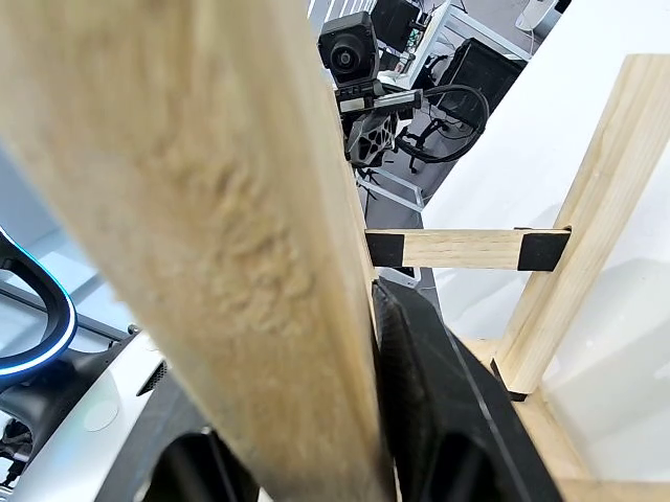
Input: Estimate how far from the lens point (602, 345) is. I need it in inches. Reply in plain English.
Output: In camera coordinates, point (602, 345) has a depth of 9.0 inches.
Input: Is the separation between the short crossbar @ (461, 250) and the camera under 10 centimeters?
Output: nope
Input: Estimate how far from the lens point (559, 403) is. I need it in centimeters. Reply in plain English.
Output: The depth of point (559, 403) is 24.1 centimeters.
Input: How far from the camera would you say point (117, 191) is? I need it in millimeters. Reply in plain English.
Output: Measured from the camera, point (117, 191) is 44 millimeters away.
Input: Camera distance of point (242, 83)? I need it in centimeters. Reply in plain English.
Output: In this image, the depth of point (242, 83) is roughly 4.5 centimeters.
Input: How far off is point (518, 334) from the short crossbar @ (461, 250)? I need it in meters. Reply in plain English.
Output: Between the short crossbar @ (461, 250) and point (518, 334), the distance is 0.077 meters.
